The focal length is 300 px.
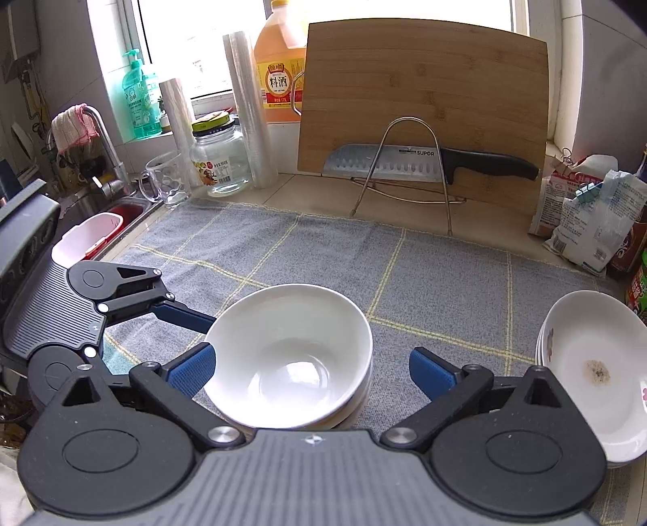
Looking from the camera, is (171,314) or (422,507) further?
(171,314)

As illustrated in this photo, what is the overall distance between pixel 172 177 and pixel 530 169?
581 millimetres

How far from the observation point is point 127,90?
24.25 inches

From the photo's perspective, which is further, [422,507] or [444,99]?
[444,99]

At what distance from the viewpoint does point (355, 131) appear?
380mm

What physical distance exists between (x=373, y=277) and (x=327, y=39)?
0.355 m

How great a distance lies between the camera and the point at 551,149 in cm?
33.3

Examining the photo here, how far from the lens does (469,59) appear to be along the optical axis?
272mm

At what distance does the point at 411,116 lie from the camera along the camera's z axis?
338 mm

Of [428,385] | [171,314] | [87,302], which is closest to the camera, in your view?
[428,385]

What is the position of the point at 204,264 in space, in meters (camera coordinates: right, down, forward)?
(-0.144, -0.016, 0.380)

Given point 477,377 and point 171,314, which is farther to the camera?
point 171,314

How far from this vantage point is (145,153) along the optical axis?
2.355 ft

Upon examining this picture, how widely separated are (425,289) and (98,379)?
1.001ft

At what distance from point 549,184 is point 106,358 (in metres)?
0.617

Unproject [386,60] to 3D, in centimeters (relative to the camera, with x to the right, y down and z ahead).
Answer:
(10.0, -29.2, 32.2)

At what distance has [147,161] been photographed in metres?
0.736

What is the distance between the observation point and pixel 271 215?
44.4 centimetres

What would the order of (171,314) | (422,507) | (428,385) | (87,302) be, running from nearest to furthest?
(422,507)
(428,385)
(87,302)
(171,314)

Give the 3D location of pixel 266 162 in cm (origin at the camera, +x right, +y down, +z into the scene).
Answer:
(-8.3, -20.6, 51.3)

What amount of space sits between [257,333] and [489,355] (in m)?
0.211

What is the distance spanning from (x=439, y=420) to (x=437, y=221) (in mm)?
385

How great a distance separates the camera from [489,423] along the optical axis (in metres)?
0.051
